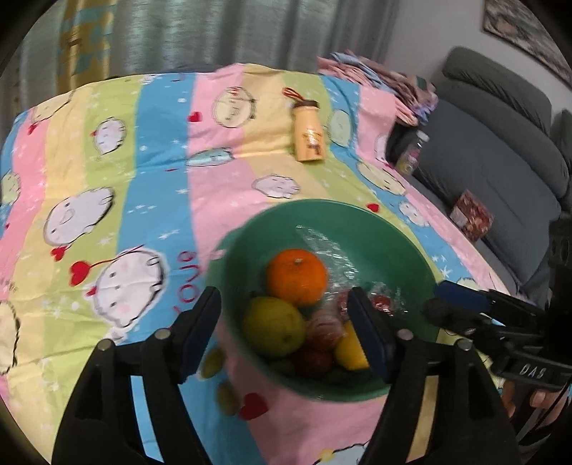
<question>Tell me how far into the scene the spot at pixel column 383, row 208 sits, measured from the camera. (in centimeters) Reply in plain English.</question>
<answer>From the lens, the spot at pixel column 383, row 208 is about 40.5 cm away.</answer>
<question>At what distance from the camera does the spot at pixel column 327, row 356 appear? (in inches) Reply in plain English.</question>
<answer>The spot at pixel column 327, row 356 is at a depth of 6.8 in.</answer>
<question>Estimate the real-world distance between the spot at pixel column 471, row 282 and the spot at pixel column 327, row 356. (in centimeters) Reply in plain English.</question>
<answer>The vector from the spot at pixel column 471, row 282 to the spot at pixel column 327, row 356 has a length of 35.9 cm.</answer>
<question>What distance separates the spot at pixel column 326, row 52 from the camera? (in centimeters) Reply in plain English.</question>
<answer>The estimated depth of the spot at pixel column 326, row 52 from the camera is 80.1 cm.</answer>
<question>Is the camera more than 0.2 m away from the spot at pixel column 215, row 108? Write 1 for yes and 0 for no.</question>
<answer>1</answer>
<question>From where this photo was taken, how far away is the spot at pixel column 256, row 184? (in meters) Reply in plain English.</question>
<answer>The spot at pixel column 256, row 184 has a depth from the camera of 0.372 m.</answer>
